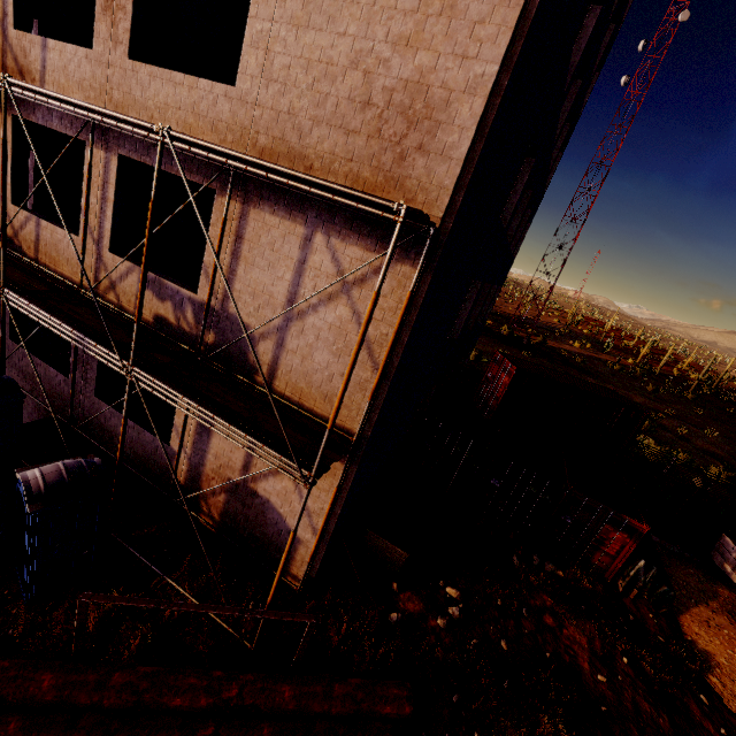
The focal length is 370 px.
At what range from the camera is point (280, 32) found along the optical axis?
6.24m

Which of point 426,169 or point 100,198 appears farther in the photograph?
point 100,198

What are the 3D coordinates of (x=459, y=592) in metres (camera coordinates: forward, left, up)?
(9.83, -2.44, -6.00)

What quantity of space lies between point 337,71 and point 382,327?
13.8 ft

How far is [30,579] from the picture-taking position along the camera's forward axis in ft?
21.1

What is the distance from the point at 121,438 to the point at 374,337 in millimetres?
5287

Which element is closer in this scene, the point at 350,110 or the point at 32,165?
the point at 350,110

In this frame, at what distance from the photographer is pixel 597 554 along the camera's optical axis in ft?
40.3

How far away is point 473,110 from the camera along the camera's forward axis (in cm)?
535

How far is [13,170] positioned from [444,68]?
37.5ft

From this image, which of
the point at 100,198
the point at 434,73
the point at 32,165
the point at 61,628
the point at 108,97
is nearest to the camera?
the point at 434,73

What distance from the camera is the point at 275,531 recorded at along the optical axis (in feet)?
27.7

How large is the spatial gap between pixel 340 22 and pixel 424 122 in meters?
2.16

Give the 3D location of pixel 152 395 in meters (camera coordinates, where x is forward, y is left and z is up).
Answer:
(12.45, 7.30, -0.91)

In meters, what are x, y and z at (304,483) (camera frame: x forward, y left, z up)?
(5.62, 0.97, -1.77)

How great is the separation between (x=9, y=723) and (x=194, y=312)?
684 cm

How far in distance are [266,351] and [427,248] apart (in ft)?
12.7

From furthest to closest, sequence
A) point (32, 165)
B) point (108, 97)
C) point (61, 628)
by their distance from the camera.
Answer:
point (32, 165) > point (108, 97) > point (61, 628)

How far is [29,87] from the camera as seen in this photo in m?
6.35

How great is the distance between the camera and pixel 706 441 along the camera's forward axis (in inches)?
1912

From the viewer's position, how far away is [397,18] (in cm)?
551

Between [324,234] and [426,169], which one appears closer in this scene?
[426,169]

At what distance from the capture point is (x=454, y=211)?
583cm
